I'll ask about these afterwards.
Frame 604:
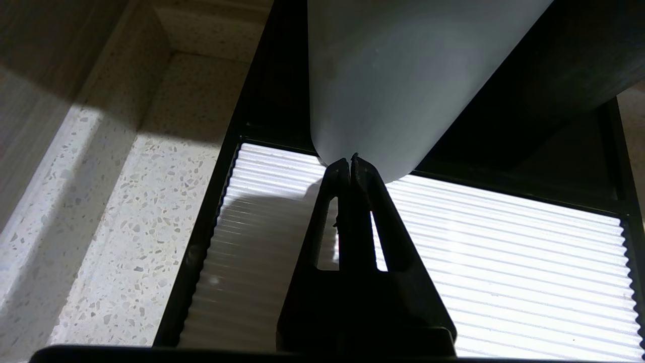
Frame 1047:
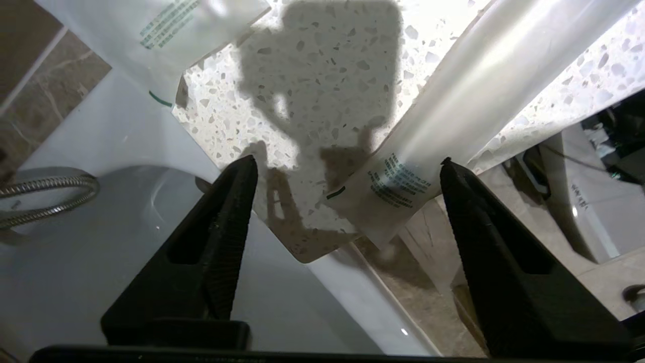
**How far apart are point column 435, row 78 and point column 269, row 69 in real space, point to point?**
7 centimetres

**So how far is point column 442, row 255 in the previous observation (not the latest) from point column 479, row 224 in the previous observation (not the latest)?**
3 centimetres

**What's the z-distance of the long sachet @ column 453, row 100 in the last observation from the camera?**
12 centimetres

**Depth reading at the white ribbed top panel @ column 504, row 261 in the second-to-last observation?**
17 centimetres

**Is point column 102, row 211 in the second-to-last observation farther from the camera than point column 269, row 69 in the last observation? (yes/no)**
yes

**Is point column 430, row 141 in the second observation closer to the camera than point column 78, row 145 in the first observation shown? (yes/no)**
yes

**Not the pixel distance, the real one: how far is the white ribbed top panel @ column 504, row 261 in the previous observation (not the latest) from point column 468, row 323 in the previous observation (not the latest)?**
4 centimetres

